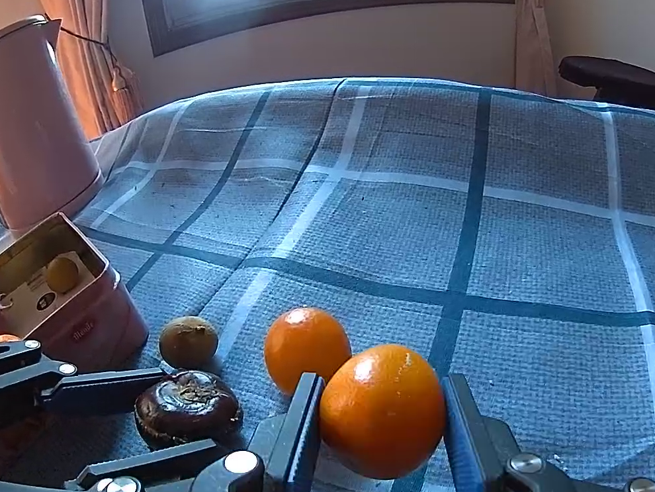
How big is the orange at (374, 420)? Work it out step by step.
Real size ≈ 3.4 cm
Edge pixels: (337, 453), (433, 369)
Size in the image = sqrt((433 - 337)^2 + (453 - 369)^2) = 128 px
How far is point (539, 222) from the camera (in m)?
0.250
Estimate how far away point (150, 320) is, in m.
0.210
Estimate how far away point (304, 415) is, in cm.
9.7
